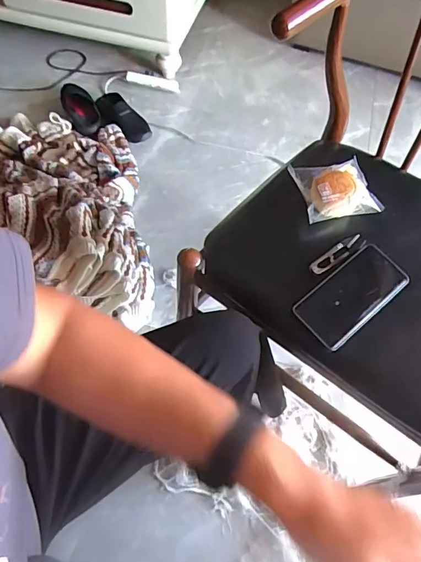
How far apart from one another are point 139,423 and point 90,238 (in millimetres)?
645

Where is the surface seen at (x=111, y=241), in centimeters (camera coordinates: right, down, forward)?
(-20.7, -8.3, 92.2)

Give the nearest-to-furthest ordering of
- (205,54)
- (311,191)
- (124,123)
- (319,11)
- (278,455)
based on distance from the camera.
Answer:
1. (278,455)
2. (319,11)
3. (311,191)
4. (124,123)
5. (205,54)

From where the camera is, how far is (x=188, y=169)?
3.998 feet

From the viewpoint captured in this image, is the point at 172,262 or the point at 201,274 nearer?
the point at 201,274

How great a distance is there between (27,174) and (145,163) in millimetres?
327

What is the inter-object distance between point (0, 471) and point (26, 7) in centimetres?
136.3

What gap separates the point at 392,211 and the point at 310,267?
17.0 cm

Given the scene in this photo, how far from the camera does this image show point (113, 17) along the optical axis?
1.21 meters

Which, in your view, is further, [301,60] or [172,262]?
[301,60]

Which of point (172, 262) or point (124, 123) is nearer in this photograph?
point (172, 262)

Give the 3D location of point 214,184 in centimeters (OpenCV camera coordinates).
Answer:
(1.2, -27.0, 122.7)

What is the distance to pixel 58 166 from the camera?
108.5cm

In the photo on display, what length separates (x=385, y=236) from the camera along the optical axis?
24.89 inches

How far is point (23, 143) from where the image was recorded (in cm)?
108.8

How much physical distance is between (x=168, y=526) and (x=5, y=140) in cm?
95.2

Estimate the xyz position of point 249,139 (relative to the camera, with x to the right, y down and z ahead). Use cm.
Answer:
(11.8, -42.2, 131.4)

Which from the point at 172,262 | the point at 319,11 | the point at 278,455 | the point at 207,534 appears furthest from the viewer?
the point at 172,262

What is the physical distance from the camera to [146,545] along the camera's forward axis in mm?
780

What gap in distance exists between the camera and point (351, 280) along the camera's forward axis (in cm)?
58.6

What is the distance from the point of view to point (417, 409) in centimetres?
54.0

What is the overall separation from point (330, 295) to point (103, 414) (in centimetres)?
35.5

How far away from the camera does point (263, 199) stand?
668 millimetres
